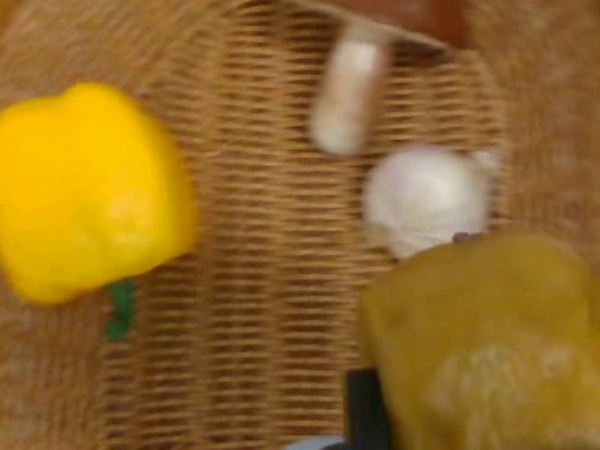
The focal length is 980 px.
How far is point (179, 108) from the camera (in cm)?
42.5
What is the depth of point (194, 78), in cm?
42.6
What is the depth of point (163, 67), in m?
0.424
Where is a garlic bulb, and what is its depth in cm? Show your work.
Location: (428, 190)
Endpoints: (364, 197), (488, 210)
Size in the image = sqrt((488 - 364)^2 + (210 - 197)^2) = 125 px
Physical size ≈ 4.7 cm
Depth = focal length * physical size / size in the image = 980 * 4.7 / 125 = 36.8 cm
